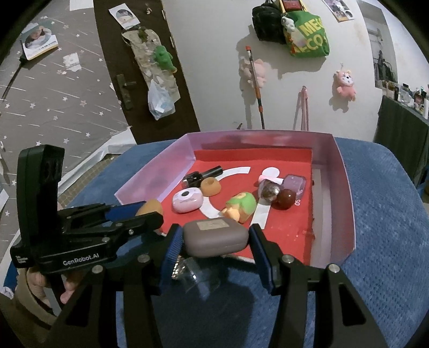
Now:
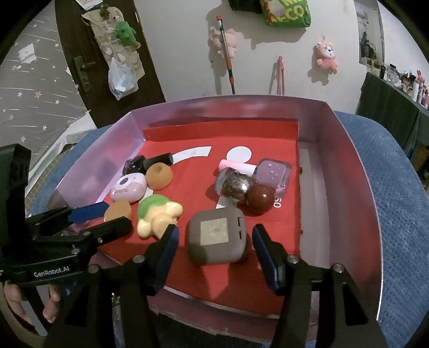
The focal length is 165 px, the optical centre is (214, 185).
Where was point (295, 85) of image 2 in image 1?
[318, 113]
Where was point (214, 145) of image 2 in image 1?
[252, 166]
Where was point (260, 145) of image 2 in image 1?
[285, 166]
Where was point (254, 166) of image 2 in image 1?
[282, 179]
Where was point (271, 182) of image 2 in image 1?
[293, 188]
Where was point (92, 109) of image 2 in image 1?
[132, 125]
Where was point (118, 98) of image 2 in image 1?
[157, 118]
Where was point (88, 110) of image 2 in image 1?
[129, 126]
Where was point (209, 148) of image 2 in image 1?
[249, 167]
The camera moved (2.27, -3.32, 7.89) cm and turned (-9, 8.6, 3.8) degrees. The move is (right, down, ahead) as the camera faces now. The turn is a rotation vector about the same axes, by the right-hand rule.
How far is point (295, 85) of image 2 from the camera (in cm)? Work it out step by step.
Same point in image 1: (318, 113)
Lens distortion: too large to triangulate
Estimated depth ≈ 99.9 cm
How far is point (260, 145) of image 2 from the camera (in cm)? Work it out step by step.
Same point in image 1: (285, 166)
Lens distortion: too large to triangulate
Estimated depth ≈ 20.7 cm
